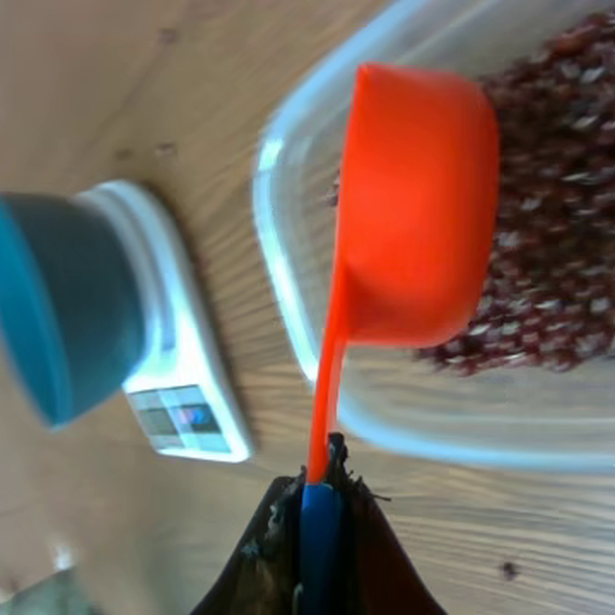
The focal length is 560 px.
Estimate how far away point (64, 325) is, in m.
0.316
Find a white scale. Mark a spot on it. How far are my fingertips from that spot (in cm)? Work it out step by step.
Where the fingertips would meet: pixel (334, 509), depth ≈ 9.5 cm
White scale: pixel (178, 390), depth ≈ 41.0 cm
Ahead = object depth - fingertip depth = 41.0 - 9.5 = 31.5 cm
Right of the fingertips ≈ -11.6 cm
Down from the fingertips ≈ 2.8 cm
Straight-line distance = √(ahead² + right² + down²) = √(31.5² + (-11.6)² + 2.8²) = 33.7 cm
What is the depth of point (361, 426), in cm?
17.9
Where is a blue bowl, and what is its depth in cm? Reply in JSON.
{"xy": [60, 289], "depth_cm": 31.7}
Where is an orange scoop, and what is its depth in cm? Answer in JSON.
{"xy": [421, 147], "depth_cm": 10.0}
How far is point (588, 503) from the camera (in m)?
0.211
